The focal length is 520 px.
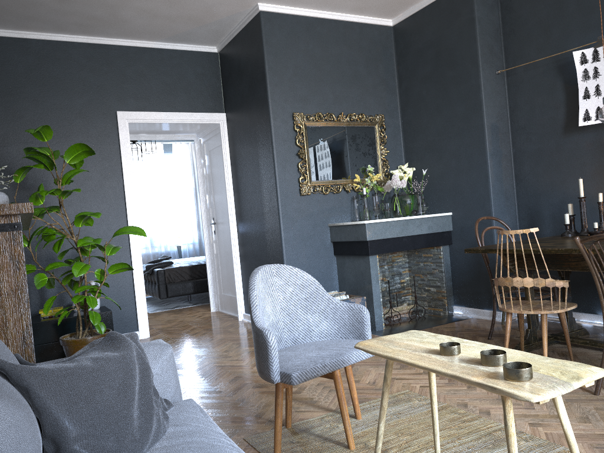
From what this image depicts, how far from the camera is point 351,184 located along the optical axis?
5.09m

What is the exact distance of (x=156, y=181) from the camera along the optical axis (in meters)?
9.83

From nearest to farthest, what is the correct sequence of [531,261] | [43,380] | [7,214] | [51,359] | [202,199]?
[43,380] → [7,214] → [531,261] → [51,359] → [202,199]

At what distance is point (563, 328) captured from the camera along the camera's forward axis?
10.2 ft

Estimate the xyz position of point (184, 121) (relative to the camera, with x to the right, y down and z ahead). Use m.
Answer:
(-1.24, -1.19, 5.52)

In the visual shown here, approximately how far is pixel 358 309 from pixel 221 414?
989mm

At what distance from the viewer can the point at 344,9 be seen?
499 cm

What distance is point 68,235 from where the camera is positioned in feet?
13.1

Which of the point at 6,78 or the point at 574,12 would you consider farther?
the point at 6,78

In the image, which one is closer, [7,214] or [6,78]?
[7,214]

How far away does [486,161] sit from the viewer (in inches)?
178

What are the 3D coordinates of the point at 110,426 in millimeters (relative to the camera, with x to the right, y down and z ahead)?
(-461, 459, 1255)

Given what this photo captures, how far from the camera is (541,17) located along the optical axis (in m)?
4.26

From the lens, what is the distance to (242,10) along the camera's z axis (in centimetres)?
480

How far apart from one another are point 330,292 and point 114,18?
315 cm

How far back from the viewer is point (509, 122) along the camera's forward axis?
4.62 m

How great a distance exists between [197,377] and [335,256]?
191 cm

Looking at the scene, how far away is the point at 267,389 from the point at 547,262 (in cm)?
192

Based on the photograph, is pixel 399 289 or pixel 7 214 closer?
pixel 7 214

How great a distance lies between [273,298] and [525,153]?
3032 mm

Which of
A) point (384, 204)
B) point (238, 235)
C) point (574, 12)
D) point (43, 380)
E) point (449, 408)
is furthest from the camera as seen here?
point (238, 235)

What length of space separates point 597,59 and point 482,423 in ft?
9.41

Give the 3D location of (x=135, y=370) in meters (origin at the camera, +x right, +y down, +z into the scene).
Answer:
(-0.46, 0.38, 1.46)
